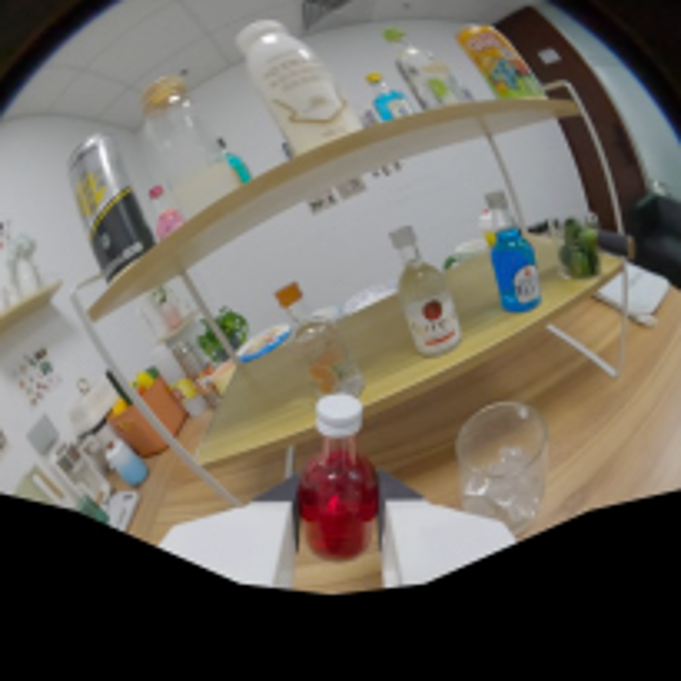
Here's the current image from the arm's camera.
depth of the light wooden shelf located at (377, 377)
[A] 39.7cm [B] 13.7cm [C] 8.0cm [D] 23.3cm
D
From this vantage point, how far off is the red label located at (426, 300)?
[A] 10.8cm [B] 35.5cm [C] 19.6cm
C
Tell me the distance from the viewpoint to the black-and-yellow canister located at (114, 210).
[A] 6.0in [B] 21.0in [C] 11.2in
A
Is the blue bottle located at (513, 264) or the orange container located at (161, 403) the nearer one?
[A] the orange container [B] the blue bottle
B
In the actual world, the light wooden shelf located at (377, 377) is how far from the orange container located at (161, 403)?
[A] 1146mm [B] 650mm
B
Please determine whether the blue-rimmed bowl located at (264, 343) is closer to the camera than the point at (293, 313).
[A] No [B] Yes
A
